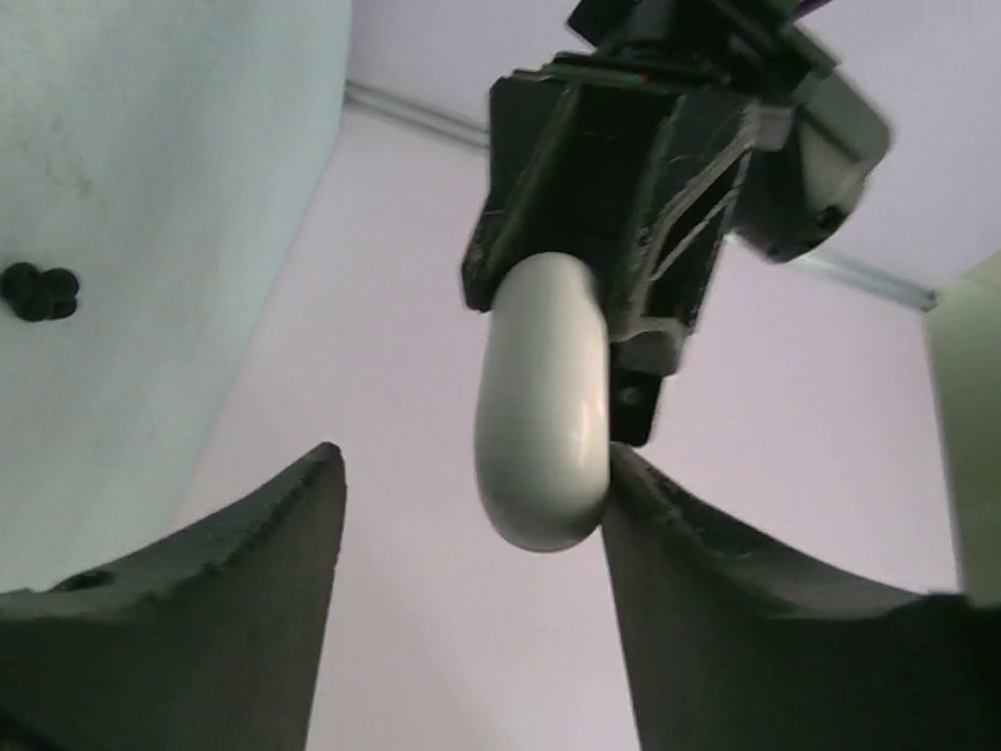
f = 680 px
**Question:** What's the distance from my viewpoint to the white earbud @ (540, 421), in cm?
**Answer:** 11.4 cm.

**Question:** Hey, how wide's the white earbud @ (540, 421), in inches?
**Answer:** 0.9 in.

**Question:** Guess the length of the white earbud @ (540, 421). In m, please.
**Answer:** 0.058 m.

